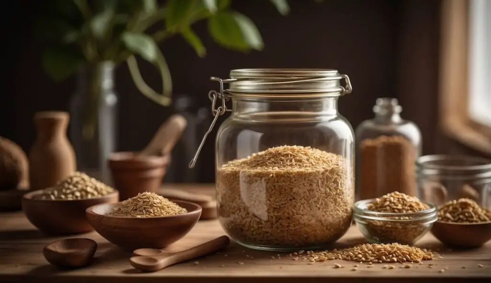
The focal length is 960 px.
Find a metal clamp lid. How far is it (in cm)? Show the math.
Position in the image: (267, 85)
Edge pixels: (212, 104), (345, 75)
Size in pixels = sqrt((345 - 212)^2 + (104 - 75)^2) = 136 px
Physical size ≈ 13.3 cm
Distance = focal length * physical size / size in pixels = 960 * 13.3 / 136 = 93.9 cm
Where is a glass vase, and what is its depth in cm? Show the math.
Position in the image: (94, 119)
Edge pixels: (93, 176), (97, 63)
Size in pixels = sqrt((97 - 93)^2 + (176 - 63)^2) = 113 px
Physical size ≈ 16.2 cm
Distance = focal length * physical size / size in pixels = 960 * 16.2 / 113 = 137.6 cm
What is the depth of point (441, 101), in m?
1.65
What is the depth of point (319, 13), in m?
1.88
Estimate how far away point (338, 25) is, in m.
1.89
